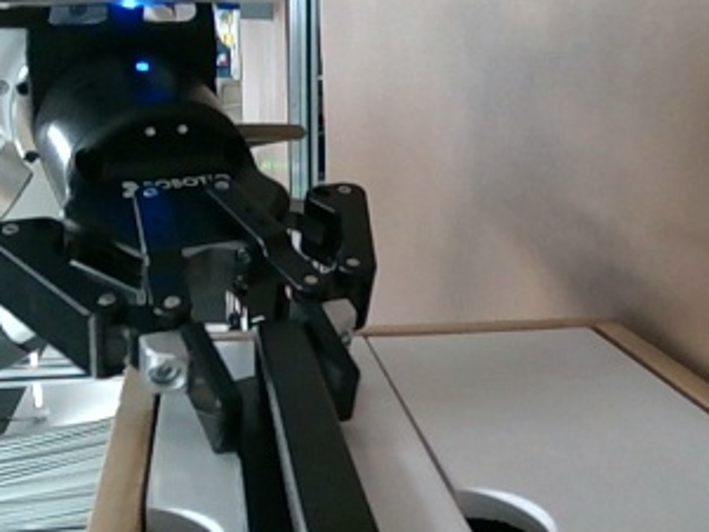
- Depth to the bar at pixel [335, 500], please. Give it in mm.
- 164 mm.
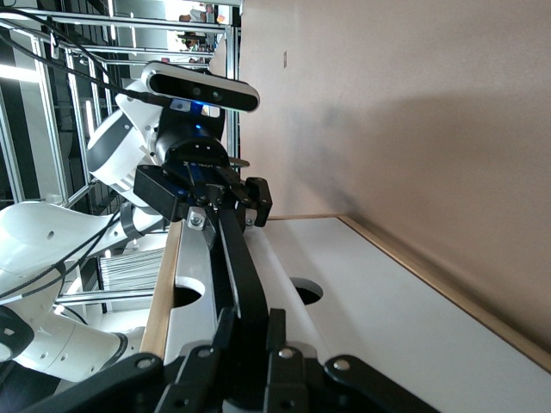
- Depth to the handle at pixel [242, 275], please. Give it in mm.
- 165 mm.
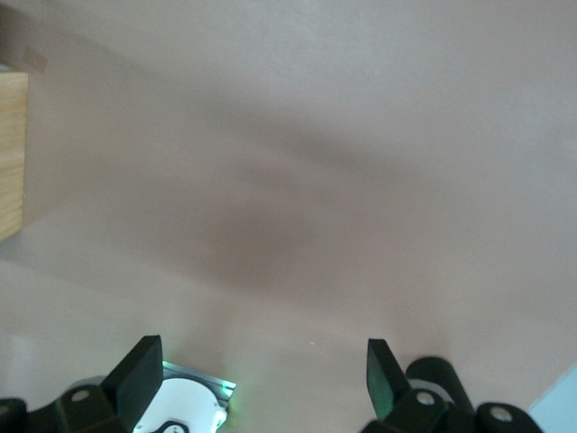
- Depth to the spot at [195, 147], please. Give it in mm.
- 503 mm.
